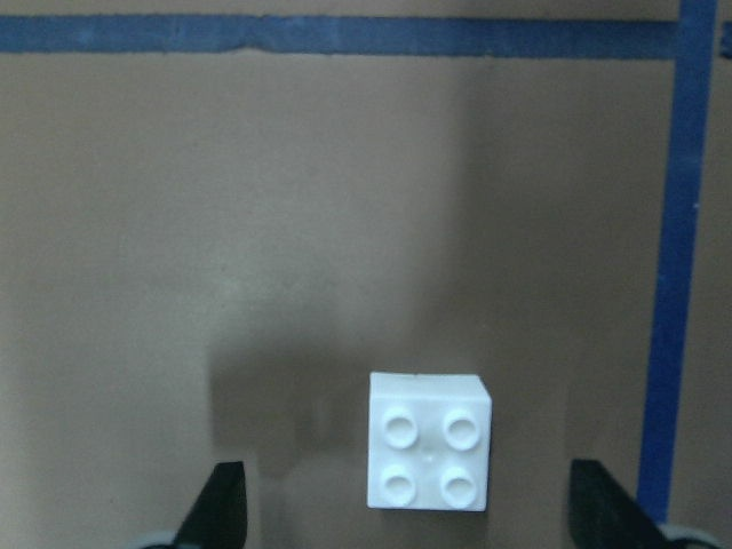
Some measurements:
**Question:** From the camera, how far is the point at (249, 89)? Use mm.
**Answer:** 152

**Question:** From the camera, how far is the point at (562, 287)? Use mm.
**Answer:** 157

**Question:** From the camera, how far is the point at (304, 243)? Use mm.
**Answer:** 158

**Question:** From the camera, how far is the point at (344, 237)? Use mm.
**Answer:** 157

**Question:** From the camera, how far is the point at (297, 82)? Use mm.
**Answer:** 152

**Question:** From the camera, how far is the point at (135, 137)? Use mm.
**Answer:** 155

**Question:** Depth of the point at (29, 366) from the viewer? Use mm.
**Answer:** 164

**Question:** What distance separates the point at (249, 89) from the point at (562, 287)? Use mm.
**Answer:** 108

